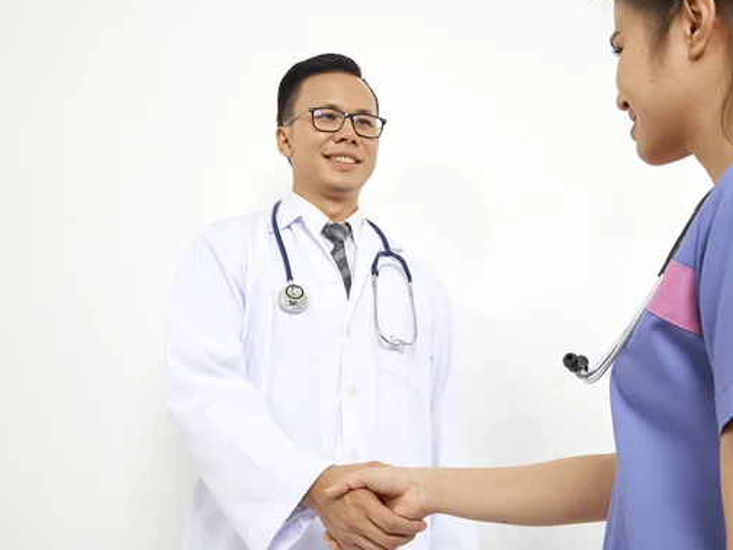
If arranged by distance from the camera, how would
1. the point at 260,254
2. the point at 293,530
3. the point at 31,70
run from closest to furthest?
the point at 293,530
the point at 260,254
the point at 31,70

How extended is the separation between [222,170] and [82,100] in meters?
0.40

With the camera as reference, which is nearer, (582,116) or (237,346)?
(237,346)

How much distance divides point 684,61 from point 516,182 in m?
1.43

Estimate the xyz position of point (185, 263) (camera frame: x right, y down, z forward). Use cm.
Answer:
(-38, -2, 172)

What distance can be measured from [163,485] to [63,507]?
0.24m

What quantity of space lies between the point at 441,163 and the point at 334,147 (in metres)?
0.49

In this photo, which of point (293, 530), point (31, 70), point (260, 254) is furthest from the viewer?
point (31, 70)

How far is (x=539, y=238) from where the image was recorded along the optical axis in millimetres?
2236

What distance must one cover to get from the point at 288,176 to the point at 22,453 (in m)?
0.96

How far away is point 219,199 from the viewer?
214 cm

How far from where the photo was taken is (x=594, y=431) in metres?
2.15

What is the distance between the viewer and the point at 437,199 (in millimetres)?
2226

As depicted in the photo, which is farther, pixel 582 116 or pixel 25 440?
pixel 582 116

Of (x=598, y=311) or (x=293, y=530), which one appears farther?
(x=598, y=311)

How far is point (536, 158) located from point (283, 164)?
28.3 inches

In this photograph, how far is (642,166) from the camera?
2.32 m

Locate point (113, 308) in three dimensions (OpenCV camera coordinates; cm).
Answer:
(-63, 8, 203)

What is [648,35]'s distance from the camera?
89 cm

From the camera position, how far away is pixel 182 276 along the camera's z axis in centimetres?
169

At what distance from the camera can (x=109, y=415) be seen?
199 cm

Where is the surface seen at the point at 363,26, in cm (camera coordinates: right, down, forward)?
(-1, -71, 232)

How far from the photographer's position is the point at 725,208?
0.67 m
